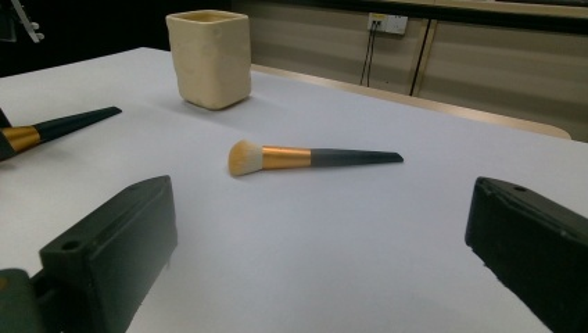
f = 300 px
* **nearest pick (the spot at [219, 311], the spot at [570, 164]):** The spot at [219, 311]
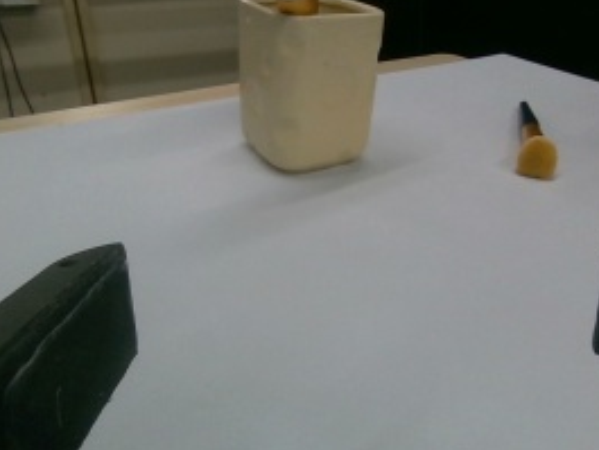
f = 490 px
* **nearest pick (the spot at [77, 161], the spot at [410, 48]):** The spot at [77, 161]
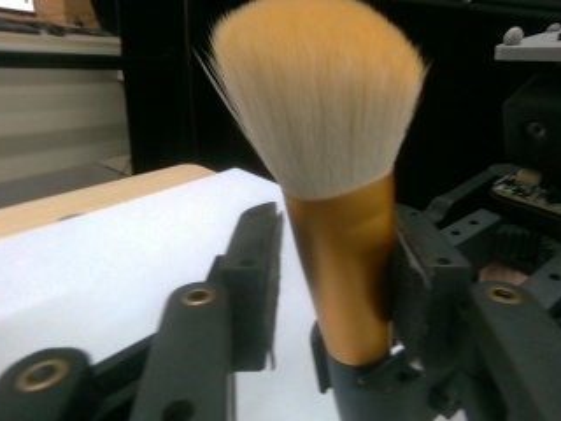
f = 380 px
* **nearest pick (the spot at [221, 214], the spot at [58, 88]):** The spot at [221, 214]
